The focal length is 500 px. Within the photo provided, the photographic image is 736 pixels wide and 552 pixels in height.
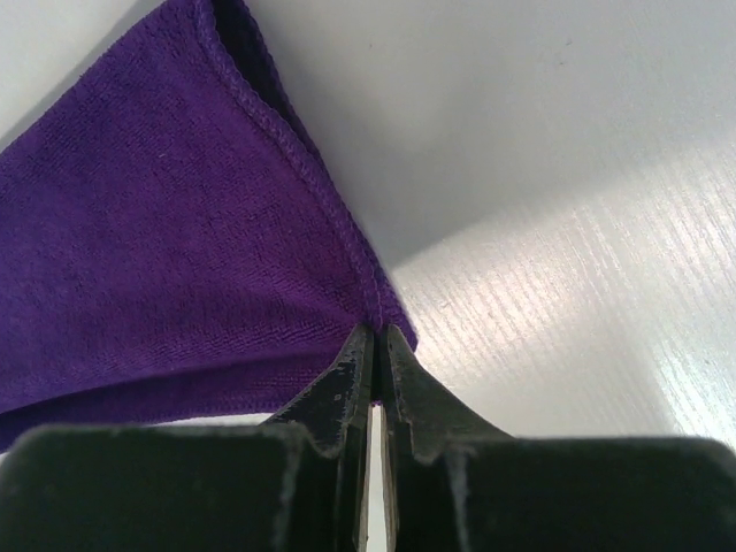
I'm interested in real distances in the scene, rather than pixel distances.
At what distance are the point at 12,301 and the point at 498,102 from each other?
24.3cm

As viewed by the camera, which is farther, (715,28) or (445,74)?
(445,74)

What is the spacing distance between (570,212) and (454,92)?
1.83 inches

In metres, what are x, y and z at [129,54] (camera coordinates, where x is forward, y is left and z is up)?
(0.165, 0.079, 0.073)

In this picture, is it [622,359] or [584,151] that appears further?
[622,359]

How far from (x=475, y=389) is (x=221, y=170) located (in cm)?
12.1

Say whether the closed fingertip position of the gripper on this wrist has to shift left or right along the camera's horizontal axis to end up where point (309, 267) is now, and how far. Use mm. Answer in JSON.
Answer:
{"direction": "left", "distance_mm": 23}

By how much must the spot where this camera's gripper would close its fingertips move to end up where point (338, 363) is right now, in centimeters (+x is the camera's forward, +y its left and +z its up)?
(-4.2, 0.9, -0.2)

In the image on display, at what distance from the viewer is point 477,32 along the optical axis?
0.12m

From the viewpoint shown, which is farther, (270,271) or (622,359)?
(270,271)

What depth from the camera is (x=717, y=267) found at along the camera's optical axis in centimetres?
13.1

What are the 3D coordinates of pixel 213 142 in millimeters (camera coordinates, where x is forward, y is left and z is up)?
(172, 53, 46)

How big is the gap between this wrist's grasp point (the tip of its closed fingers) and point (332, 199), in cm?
4.6

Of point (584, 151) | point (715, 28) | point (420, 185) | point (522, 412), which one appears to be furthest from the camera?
point (522, 412)

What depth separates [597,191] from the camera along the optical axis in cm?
13.3

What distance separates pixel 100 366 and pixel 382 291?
14.8 centimetres

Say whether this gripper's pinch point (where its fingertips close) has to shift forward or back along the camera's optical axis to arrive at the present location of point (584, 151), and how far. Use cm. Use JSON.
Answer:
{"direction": "back", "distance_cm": 2.1}

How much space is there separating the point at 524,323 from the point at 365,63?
0.09 metres

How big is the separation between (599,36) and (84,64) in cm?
16.5

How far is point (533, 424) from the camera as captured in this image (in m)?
0.18

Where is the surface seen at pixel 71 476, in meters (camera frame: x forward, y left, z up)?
(0.032, 0.019, -0.013)

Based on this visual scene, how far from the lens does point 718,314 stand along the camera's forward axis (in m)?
0.14

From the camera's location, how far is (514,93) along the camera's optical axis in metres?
0.13

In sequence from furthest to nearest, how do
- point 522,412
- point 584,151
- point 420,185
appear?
1. point 522,412
2. point 420,185
3. point 584,151

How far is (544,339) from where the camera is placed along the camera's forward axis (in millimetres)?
162

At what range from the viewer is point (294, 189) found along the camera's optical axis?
168mm

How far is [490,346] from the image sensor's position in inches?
6.75
